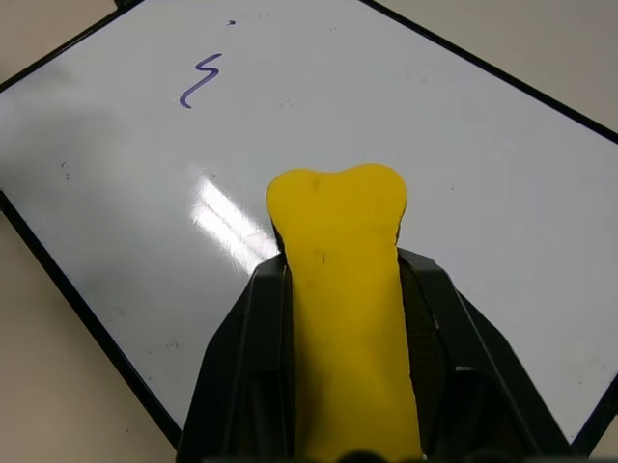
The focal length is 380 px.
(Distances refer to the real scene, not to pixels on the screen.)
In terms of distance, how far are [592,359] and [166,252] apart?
0.506ft

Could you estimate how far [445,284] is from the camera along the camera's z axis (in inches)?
3.11

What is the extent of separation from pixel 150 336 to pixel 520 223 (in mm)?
145

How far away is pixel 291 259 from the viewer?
0.290 feet

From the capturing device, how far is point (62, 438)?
12.7 cm

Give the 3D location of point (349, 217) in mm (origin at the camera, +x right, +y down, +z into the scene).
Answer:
(11, -3, 93)

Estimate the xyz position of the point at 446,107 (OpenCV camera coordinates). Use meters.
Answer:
(0.064, -0.056, 0.171)

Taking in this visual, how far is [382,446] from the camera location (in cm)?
7.4

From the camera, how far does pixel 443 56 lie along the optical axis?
0.183 m

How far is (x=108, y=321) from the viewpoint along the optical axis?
0.138 m

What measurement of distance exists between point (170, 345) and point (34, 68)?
0.168 m

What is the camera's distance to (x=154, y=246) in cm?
15.0

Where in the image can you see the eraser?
(347, 290)

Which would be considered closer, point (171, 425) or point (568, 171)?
point (171, 425)

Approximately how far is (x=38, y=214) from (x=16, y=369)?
62mm

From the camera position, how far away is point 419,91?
17.5 centimetres

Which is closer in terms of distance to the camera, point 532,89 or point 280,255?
point 280,255

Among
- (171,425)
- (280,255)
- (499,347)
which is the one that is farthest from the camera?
(171,425)
